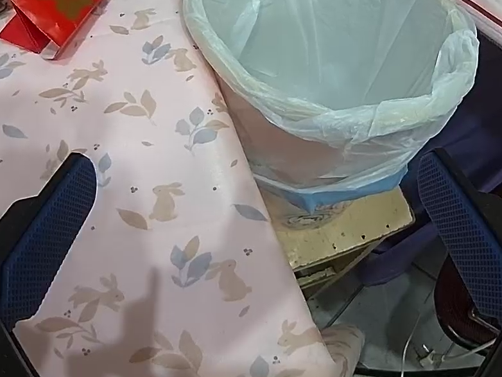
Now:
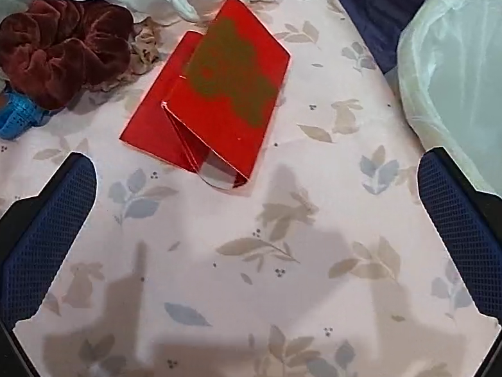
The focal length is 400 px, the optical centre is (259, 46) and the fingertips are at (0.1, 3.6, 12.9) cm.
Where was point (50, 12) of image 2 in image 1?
out of view
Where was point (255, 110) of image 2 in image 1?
[73, 11]
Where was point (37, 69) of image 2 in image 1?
out of view
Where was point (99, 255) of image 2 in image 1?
out of view
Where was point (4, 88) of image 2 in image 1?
out of view
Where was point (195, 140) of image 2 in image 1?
[36, 30]
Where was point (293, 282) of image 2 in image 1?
[81, 114]
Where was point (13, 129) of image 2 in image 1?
out of view
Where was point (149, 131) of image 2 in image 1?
[16, 32]
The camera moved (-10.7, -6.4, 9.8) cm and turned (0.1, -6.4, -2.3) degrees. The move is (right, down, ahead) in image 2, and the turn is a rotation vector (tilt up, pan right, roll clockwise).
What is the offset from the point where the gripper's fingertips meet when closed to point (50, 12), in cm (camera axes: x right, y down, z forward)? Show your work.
In image 1: out of view, so can't triangulate
Depth ≈ 19.8 cm
Right of the camera ≈ -11.5 cm
Down from the camera ≈ -1.8 cm
From the fingertips = (right, down, depth) - fingertips = (-11.5, -1.8, 19.8) - (0.1, 3.6, 12.9) = (-11.6, -5.4, 6.9) cm
Would closing now pinch that exact spot? no
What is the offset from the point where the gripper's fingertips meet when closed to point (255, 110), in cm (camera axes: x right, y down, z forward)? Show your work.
In image 1: (73, 11)
Lens distortion: too large to triangulate
Depth ≈ 19.7 cm
Right of the camera = (x - centre x) · depth / focal length = (255 - 259) · 19.7 / 400 = -0.2 cm
Down from the camera = (y - centre y) · depth / focal length = (110 - 46) · 19.7 / 400 = 3.2 cm
From the fingertips = (right, down, depth) - fingertips = (-0.2, 3.2, 19.7) - (0.1, 3.6, 12.9) = (-0.3, -0.4, 6.8) cm
Would closing now pinch that exact spot? no
